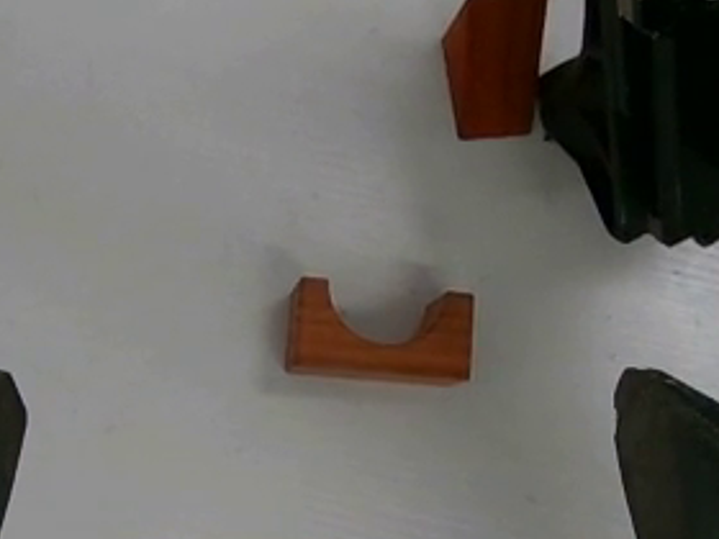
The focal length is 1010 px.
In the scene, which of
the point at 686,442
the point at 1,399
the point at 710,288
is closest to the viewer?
the point at 686,442

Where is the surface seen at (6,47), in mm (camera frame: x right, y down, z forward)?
(-124, -78, 350)

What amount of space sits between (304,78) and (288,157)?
31 millimetres

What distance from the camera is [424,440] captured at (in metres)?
0.351

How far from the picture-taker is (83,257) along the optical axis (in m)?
0.341

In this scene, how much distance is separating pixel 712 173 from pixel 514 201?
0.305ft

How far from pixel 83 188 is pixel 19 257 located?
3.2 centimetres

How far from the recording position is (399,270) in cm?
36.1

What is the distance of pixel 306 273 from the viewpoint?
354mm

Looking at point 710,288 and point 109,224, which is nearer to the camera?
point 109,224

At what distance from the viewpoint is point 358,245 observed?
1.181 ft

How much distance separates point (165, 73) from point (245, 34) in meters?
0.033

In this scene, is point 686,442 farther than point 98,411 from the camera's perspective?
No

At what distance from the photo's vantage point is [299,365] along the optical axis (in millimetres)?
325

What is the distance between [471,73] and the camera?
1.186 feet

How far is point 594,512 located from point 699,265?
10.2 centimetres

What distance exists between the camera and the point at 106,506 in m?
0.327

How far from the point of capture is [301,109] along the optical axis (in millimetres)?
366

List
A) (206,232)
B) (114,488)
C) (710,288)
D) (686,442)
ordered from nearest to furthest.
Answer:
(686,442), (114,488), (206,232), (710,288)

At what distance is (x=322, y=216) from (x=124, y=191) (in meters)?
0.070

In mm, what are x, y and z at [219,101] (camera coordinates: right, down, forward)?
(-50, -60, 361)

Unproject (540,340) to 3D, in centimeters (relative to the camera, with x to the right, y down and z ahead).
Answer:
(6.6, 2.6, 36.5)

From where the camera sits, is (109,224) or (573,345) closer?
(109,224)
